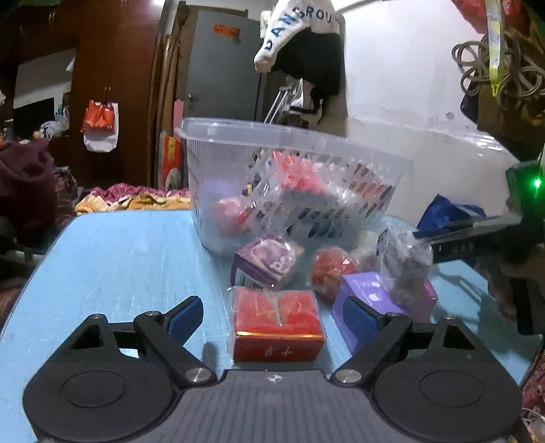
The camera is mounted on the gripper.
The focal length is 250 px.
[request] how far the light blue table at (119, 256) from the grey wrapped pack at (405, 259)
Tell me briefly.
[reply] 256 millimeters or so.
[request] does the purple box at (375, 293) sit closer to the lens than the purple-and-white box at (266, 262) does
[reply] Yes.
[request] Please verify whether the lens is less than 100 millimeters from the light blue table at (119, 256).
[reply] No.
